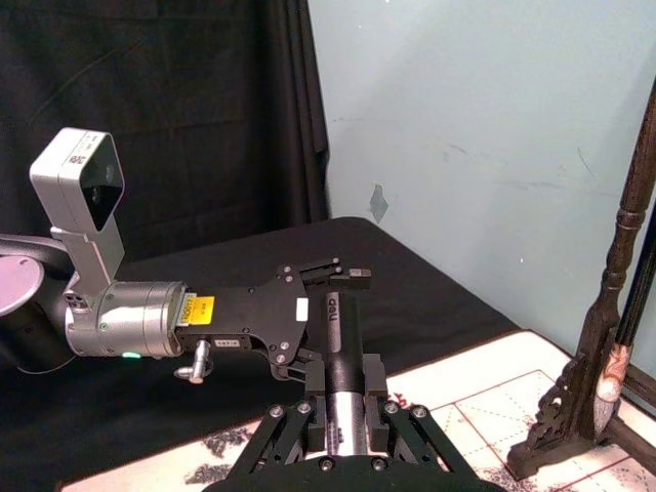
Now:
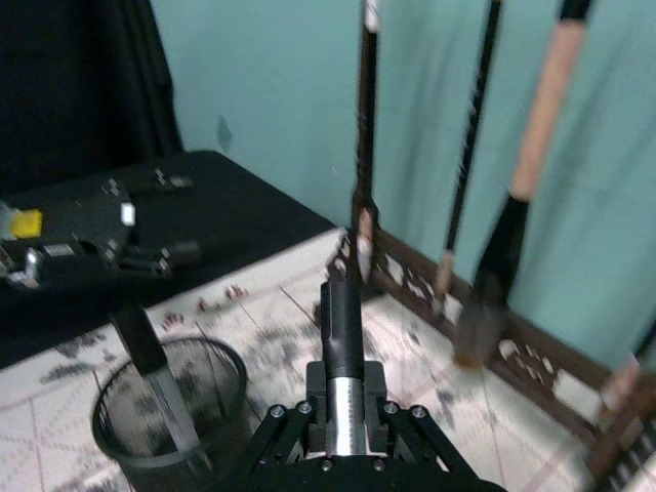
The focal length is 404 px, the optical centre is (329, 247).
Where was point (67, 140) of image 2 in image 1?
[226, 199]
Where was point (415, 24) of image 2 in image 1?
out of view
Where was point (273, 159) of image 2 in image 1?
[434, 239]
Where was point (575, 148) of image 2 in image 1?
out of view
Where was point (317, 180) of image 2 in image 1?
[490, 272]
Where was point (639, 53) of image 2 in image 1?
out of view
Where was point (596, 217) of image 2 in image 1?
out of view
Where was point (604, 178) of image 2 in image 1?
out of view
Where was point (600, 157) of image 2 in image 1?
out of view
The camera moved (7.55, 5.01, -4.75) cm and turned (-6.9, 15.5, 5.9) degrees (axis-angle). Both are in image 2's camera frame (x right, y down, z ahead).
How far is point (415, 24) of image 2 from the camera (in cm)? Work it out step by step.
In image 1: out of view, so can't triangulate
Depth ≈ 36.3 cm
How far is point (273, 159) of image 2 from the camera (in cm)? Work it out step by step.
In image 1: (434, 239)
Lens distortion: small
Without the rotation = (434, 239) rotated by (6.9, -15.5, -5.9) degrees = (319, 186)
Disparity in x = 319 - 273 = 46 px
Pixels from centre = 319 - 329 = -10 px
Depth = (focal length × move right - pixels from centre × move ahead) / disparity = (404 × 7.55 - (-10) × (-4.75)) / 46 = (3050.2 - 47.5) / 46 = 3002.7 / 46 = 65.3 cm
